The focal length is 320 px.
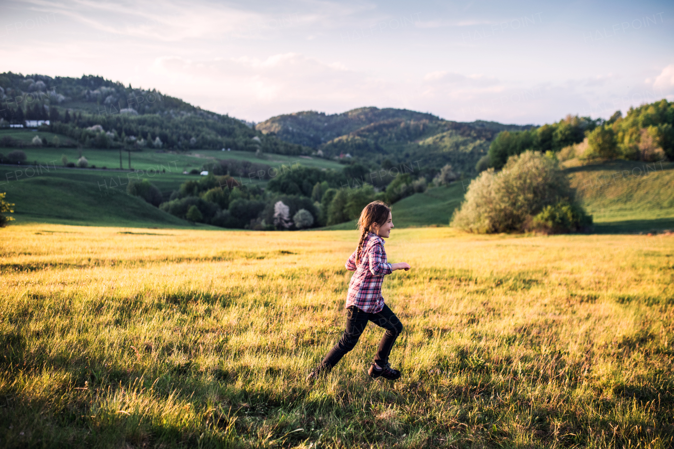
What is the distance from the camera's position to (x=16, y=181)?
175 feet

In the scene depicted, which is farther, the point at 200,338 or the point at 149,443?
the point at 200,338

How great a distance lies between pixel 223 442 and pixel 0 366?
2.76m

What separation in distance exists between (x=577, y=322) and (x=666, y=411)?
132 inches

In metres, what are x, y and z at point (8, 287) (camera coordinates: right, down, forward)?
(-6.42, 1.23, 6.32)

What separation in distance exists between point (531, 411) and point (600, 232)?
1967 inches

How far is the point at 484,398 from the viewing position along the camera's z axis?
4395 millimetres

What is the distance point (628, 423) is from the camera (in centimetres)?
401

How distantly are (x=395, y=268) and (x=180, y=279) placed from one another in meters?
6.24

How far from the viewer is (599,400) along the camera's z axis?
4.51 meters

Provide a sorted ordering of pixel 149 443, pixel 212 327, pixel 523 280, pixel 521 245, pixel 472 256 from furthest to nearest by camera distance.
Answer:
pixel 521 245
pixel 472 256
pixel 523 280
pixel 212 327
pixel 149 443

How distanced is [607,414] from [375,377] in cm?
298

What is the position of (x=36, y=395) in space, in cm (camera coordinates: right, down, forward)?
(-289, 165, 311)

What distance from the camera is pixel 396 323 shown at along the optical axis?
4.42m

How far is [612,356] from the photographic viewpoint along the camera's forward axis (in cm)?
601

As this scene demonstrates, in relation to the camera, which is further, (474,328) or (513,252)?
(513,252)

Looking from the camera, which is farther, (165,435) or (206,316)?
(206,316)

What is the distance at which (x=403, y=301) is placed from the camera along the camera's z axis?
8.29 m

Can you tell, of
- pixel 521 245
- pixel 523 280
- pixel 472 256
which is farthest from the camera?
pixel 521 245

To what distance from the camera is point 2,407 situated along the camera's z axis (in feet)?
9.55

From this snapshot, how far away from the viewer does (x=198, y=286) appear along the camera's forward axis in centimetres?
765

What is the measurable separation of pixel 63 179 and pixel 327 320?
73.0 metres

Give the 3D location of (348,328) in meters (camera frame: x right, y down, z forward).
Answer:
(0.16, 1.39, 4.32)
